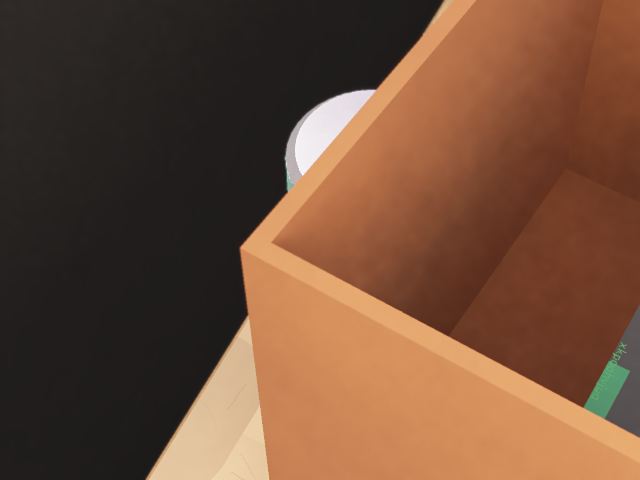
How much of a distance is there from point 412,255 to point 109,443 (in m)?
1.007

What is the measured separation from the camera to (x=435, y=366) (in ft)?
1.026

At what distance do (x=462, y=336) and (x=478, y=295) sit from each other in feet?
0.082

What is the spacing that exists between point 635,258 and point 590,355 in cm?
6.2

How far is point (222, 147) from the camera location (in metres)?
1.393

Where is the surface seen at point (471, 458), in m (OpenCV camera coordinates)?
(0.043, 0.062, 0.338)

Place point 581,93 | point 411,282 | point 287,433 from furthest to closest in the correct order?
1. point 581,93
2. point 411,282
3. point 287,433

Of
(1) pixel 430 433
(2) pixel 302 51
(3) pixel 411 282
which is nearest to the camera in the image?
(1) pixel 430 433

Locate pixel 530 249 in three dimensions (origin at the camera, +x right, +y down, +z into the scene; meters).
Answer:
(0.104, 0.005, 0.595)

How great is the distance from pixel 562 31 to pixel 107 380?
92.6 centimetres

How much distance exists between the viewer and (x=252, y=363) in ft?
1.845

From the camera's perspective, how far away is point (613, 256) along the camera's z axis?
59.1 cm

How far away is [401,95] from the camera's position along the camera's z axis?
0.366 m

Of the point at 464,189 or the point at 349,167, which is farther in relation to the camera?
the point at 464,189

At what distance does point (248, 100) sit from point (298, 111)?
0.597ft

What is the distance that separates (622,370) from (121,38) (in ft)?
2.606

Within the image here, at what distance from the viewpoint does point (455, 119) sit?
42.4 centimetres

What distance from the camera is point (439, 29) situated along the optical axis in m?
0.379

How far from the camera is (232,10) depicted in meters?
1.286

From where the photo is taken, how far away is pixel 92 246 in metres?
1.178

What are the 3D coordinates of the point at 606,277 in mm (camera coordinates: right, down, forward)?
(139, 18, 584)

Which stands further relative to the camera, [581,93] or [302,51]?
[302,51]

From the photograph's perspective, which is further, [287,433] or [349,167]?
[287,433]
